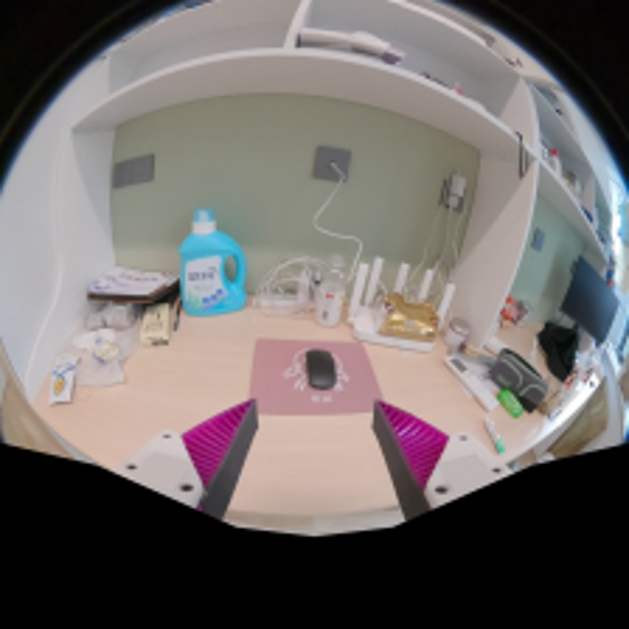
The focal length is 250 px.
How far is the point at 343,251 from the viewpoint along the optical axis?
0.684 metres

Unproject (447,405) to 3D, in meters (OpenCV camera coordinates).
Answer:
(0.290, 0.201, 0.452)

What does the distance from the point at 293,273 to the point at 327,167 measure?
0.321 m

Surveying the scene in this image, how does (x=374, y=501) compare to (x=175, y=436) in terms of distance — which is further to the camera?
(x=374, y=501)

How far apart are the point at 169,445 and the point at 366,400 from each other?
16.60 inches

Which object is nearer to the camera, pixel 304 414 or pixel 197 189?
pixel 304 414

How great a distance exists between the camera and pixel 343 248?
2.230 feet

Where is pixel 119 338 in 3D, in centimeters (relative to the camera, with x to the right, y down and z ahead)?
(-47.3, 6.0, 44.8)

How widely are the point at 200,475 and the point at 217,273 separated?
557mm

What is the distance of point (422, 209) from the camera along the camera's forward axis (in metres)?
0.622

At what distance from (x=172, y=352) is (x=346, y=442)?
414 mm

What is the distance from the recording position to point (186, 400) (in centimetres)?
39.2

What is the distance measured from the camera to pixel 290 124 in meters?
0.486

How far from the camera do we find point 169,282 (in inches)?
23.83

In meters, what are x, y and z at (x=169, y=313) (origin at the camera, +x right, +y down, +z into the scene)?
(-0.384, -0.002, 0.571)

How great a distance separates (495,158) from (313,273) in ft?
2.250

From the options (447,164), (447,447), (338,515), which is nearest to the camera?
(447,447)

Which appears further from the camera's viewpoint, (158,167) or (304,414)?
(158,167)

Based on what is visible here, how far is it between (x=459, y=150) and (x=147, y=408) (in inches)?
39.92

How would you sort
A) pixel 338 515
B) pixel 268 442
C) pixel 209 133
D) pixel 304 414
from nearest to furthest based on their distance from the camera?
pixel 338 515 < pixel 268 442 < pixel 304 414 < pixel 209 133

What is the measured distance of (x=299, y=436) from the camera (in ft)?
1.227

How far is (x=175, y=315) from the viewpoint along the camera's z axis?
0.586 metres

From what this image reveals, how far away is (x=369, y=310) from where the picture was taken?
0.681 metres
